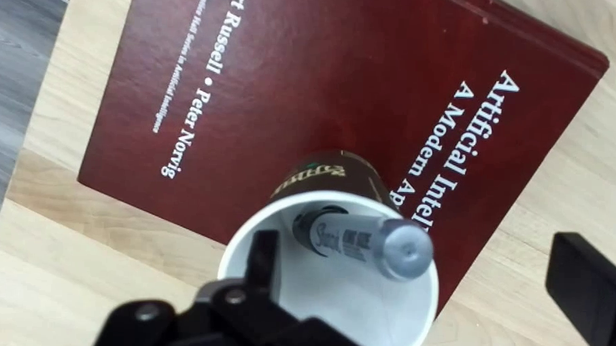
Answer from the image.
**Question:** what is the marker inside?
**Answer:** the cup

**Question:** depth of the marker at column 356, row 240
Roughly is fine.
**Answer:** about 18 cm

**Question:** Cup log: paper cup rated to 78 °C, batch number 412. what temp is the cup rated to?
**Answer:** 78 °C

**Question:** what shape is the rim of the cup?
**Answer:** round

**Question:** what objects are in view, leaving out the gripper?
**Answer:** book, cup, marker

